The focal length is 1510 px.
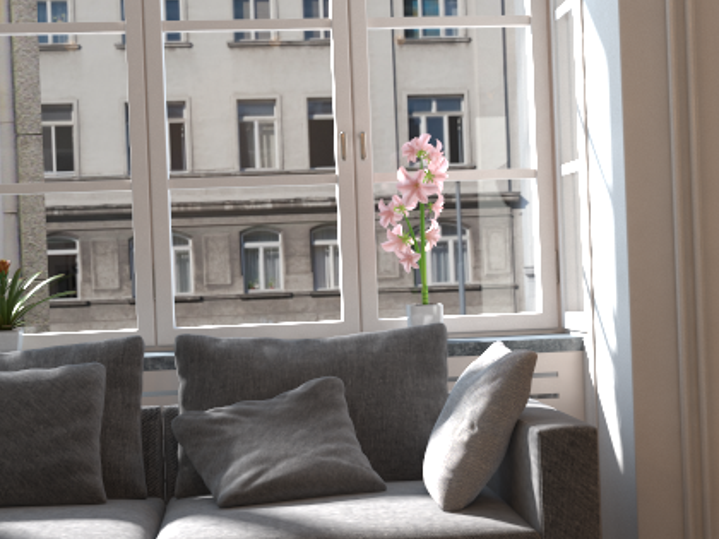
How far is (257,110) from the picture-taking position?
59.6 meters

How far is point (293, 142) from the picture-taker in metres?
59.3

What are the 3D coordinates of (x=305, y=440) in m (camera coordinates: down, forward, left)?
(0.48, 4.23, 0.15)

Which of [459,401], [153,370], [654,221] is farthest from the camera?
[153,370]

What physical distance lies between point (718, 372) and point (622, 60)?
93cm

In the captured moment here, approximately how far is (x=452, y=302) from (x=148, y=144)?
52938 mm

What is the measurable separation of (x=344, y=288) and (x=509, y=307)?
52581 millimetres

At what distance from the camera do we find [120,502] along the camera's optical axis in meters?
4.29

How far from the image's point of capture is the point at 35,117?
59.6 meters

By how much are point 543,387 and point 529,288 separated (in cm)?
5271

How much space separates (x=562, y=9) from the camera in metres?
5.04

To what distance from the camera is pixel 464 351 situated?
4879 millimetres

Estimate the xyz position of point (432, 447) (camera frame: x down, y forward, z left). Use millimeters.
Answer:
(475, 4026, -195)

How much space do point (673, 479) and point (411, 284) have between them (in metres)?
54.0

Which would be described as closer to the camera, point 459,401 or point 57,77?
point 459,401

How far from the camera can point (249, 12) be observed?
2348 inches

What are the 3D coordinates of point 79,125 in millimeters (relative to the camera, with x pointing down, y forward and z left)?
(-5652, 60442, 10967)

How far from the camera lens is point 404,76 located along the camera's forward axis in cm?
5859

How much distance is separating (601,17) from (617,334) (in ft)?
3.10

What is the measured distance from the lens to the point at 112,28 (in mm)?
5130

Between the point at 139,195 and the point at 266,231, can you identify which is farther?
the point at 266,231

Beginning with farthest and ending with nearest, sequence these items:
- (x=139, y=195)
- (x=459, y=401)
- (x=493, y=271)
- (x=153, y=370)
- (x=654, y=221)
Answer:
(x=493, y=271) > (x=139, y=195) > (x=153, y=370) > (x=654, y=221) > (x=459, y=401)

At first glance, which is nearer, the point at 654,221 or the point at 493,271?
the point at 654,221
